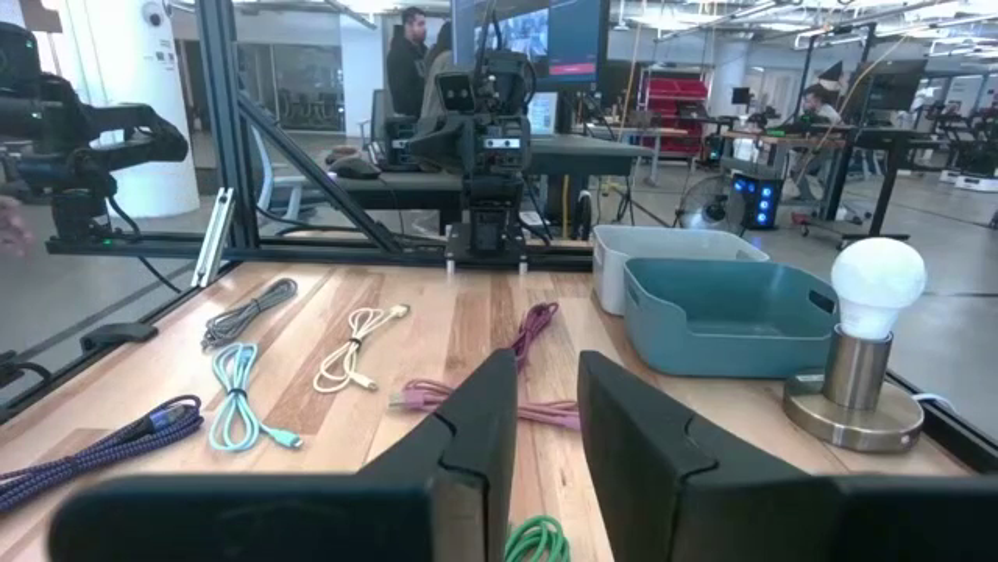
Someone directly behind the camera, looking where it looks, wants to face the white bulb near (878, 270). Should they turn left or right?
right
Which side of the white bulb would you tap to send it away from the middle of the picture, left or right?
left
